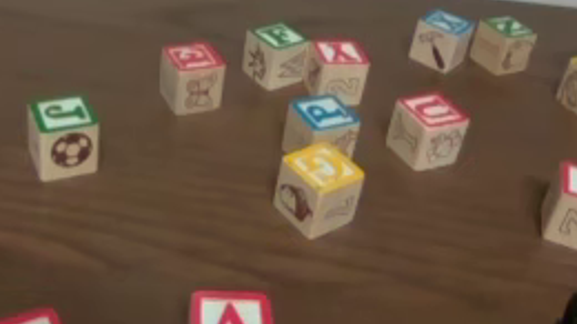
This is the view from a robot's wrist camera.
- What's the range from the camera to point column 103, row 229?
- About 34.0 centimeters.
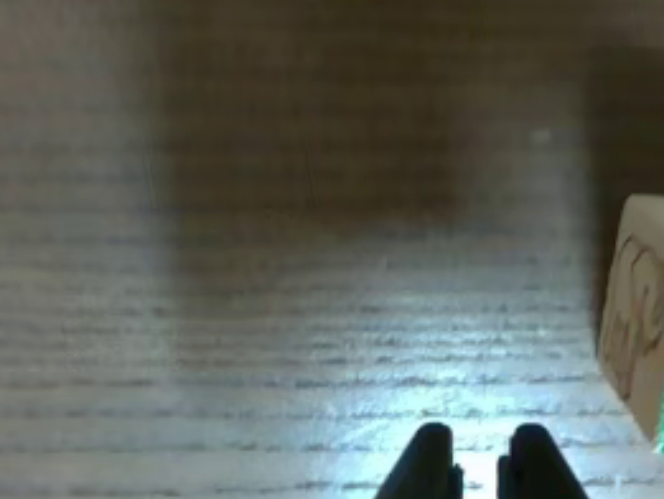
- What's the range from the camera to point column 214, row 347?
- About 13.3 centimeters.
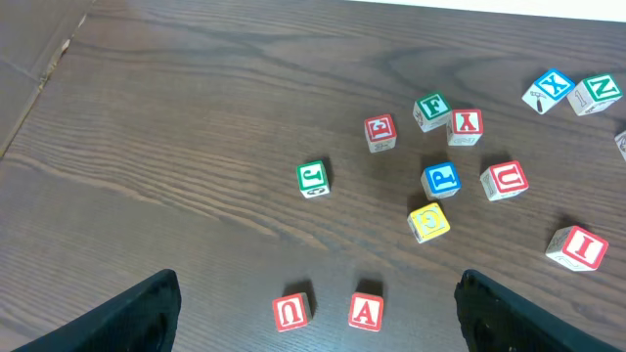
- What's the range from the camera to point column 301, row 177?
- About 35.5 centimeters.
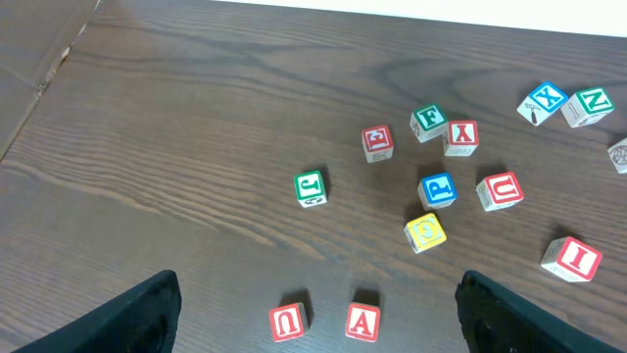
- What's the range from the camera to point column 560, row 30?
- About 40.5 centimeters.
